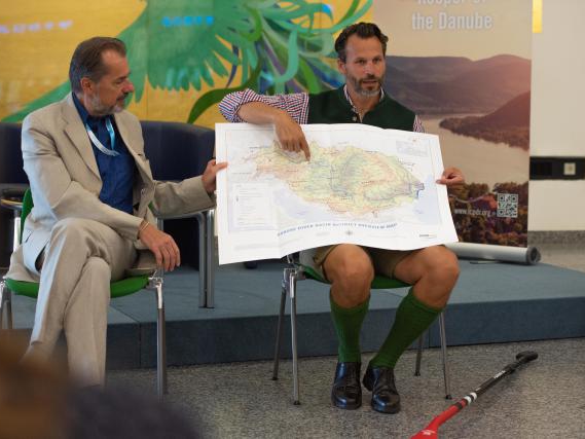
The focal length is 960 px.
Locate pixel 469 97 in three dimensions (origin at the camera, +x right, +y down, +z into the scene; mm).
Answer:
(1096, -759, 5936)

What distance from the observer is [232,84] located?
6.38m

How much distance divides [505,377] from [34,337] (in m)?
1.89

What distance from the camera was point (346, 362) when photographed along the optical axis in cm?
327

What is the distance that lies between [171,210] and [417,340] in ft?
4.05

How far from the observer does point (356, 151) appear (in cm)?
335

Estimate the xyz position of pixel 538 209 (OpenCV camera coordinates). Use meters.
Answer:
(1.88, -0.08, 7.32)

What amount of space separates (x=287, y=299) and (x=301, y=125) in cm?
110

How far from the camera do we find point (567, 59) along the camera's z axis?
7.16 m

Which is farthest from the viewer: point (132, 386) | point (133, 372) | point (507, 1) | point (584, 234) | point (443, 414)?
point (584, 234)

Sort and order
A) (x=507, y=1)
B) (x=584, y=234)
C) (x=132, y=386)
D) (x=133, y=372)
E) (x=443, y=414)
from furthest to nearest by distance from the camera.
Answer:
1. (x=584, y=234)
2. (x=507, y=1)
3. (x=133, y=372)
4. (x=443, y=414)
5. (x=132, y=386)

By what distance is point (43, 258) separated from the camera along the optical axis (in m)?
3.05

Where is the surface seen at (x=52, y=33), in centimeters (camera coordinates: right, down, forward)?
(-155, -120, 615)

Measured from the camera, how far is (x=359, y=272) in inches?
124

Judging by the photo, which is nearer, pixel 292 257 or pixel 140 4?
pixel 292 257

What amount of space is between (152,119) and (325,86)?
46.2 inches

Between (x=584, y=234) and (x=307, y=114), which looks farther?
(x=584, y=234)

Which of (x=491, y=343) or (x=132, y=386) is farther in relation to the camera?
(x=491, y=343)

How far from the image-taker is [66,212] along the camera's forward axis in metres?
3.07

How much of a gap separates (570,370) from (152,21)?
12.1 ft

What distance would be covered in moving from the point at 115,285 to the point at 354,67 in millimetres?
1157

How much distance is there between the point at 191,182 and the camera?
10.9ft

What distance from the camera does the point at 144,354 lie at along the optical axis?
3765 mm
